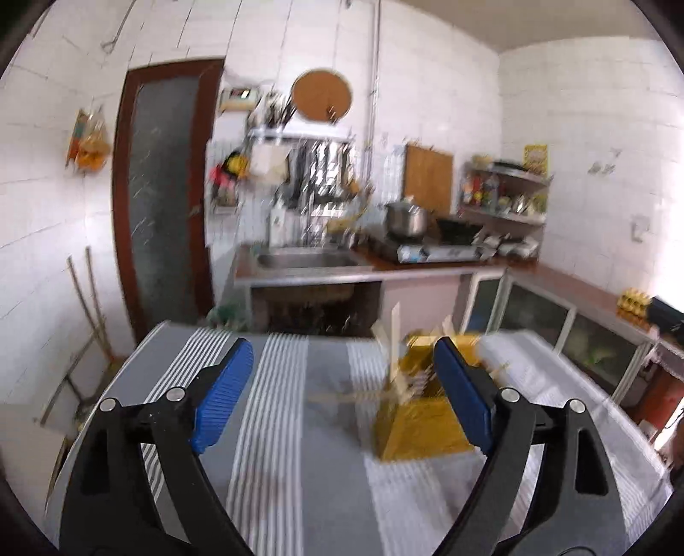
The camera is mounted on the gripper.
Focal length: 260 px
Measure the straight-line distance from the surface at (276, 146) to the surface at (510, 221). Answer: Somewhere around 193 cm.
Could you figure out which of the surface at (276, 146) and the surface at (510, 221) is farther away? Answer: That's the surface at (510, 221).
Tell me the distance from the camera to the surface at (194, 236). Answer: The camera is 133 cm from the surface at (194, 236).
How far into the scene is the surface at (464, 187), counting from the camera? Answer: Roughly 180 cm.
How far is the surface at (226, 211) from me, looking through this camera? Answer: 118 cm, roughly.
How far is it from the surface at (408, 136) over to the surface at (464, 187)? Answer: That's roughly 61 cm.
